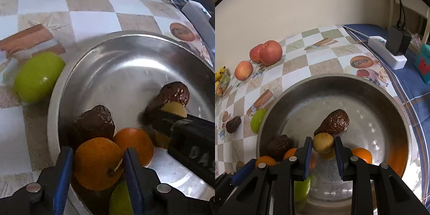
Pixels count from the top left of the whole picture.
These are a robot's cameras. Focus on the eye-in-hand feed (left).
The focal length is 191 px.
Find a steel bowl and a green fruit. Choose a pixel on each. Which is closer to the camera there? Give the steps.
Steel bowl: at (124, 50), depth ≈ 20.5 cm
Green fruit: at (38, 76), depth ≈ 14.9 cm
Compare the depths: 14.9 < 20.5
Closer: green fruit
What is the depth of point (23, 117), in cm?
16.4
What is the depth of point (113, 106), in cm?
19.1
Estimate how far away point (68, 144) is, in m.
0.146
